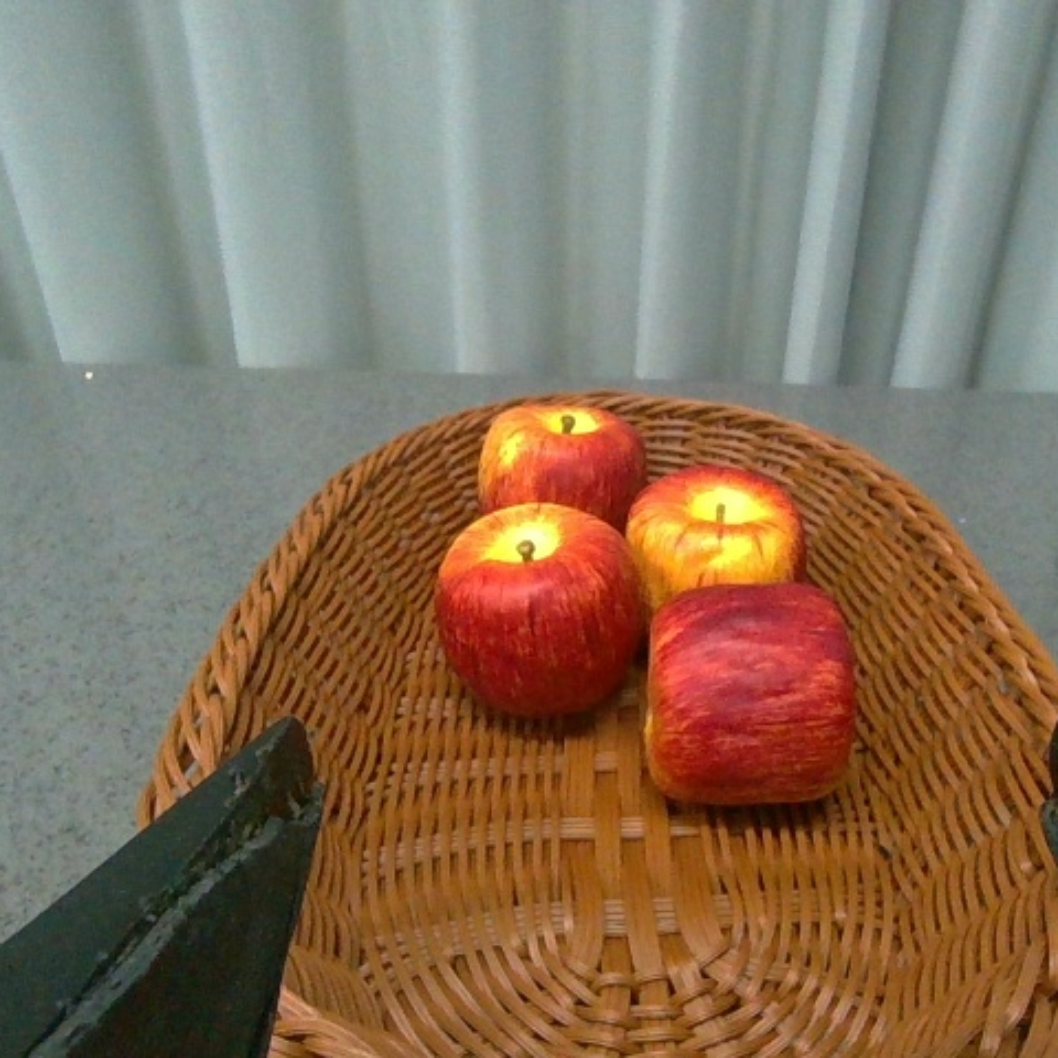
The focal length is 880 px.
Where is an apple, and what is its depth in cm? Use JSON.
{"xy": [750, 682], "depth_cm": 24.5}
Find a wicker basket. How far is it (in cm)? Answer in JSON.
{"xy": [514, 902], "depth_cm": 24.7}
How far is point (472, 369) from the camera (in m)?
0.660
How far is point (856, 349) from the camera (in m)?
0.667
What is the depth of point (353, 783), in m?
0.277
